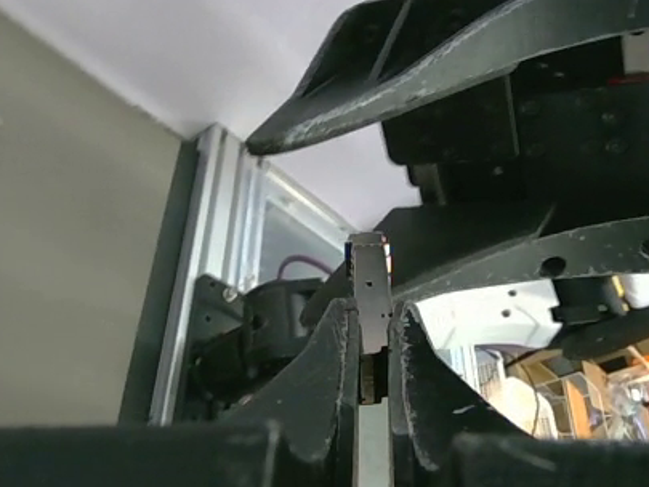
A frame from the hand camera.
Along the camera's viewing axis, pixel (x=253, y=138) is 6.4 inches out.
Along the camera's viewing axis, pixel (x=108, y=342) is 20.8 inches out.
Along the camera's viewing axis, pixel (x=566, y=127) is 7.7 inches out.
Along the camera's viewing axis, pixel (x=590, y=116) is 7.5 inches out.
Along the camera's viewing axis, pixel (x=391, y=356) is 4.2 inches out.
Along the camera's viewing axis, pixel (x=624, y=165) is 7.6 inches out.
